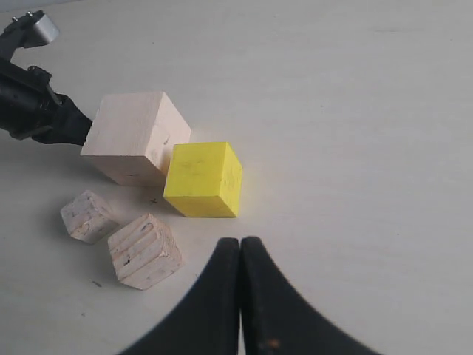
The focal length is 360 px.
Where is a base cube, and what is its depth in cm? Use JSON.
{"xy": [137, 129], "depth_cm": 37.9}
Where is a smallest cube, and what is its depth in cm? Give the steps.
Pixel: (87, 217)
Endpoints: (68, 232), (108, 204)
Span in the image = √((108 − 68)² + (232 − 204)²) = 49 px
Physical span ≈ 5.3 cm
Depth = focal length × physical span ÷ span in the image = 360 × 5.3 ÷ 49 = 38.9 cm
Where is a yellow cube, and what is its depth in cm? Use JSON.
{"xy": [202, 188], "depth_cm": 34.4}
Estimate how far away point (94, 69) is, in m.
0.572
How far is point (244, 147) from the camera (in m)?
0.422
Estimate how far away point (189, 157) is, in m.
0.365
